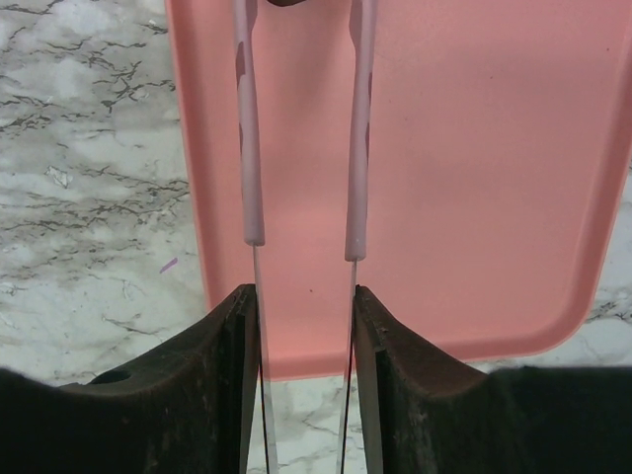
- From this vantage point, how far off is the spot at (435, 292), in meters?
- 0.25 meters
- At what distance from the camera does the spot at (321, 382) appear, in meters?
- 0.27 meters
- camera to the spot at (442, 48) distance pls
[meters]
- 0.20 meters
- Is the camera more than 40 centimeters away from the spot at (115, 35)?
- Nope
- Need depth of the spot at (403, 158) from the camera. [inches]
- 8 inches
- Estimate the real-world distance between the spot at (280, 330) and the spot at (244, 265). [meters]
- 0.05 meters
